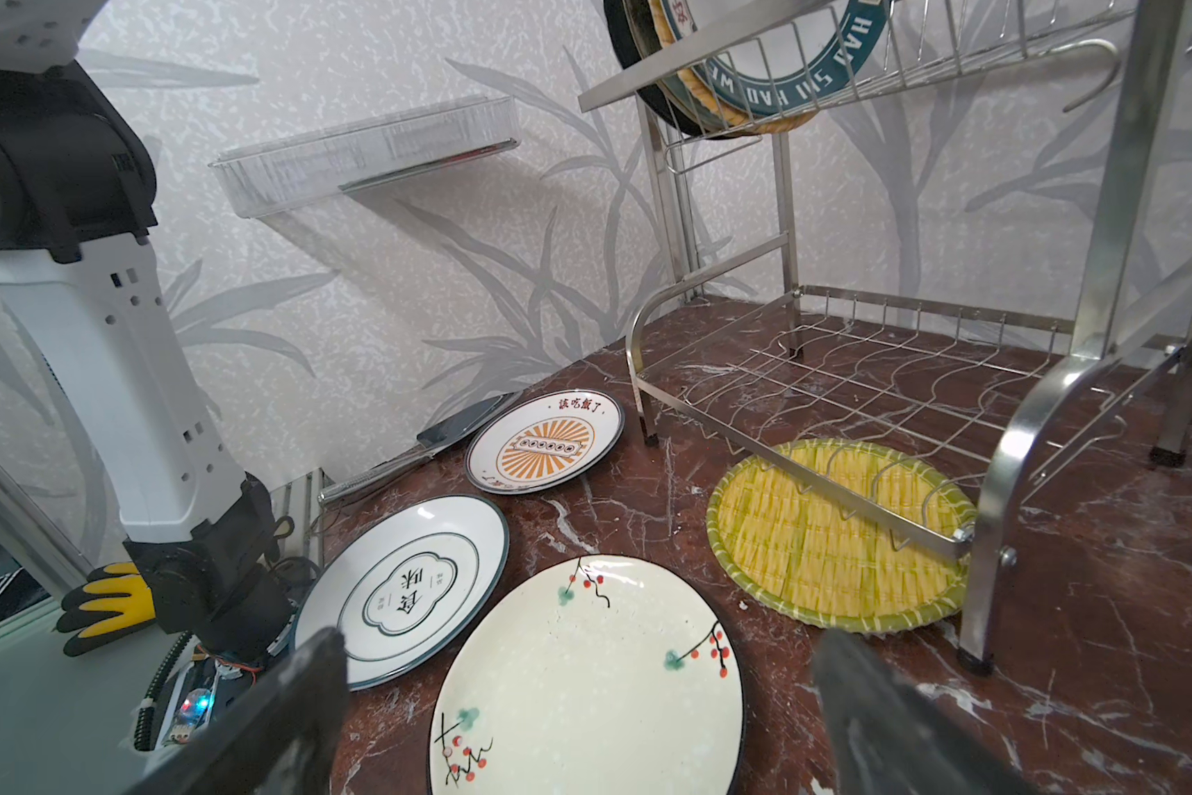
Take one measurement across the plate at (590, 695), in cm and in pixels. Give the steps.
Real size: about 19.6 cm
Edge pixels: (447, 675), (738, 675)
Size in pixels = 738 - 447 = 291 px
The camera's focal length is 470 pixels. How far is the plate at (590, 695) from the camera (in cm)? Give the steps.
Depth = focal length * real size / size in pixels = 470 * 19.6 / 291 = 31.7 cm
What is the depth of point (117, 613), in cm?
50.0
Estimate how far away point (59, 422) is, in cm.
56.4
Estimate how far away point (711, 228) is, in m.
0.853
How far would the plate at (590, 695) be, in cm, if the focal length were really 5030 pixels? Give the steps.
Depth = focal length * real size / size in pixels = 5030 * 19.6 / 291 = 338.8 cm
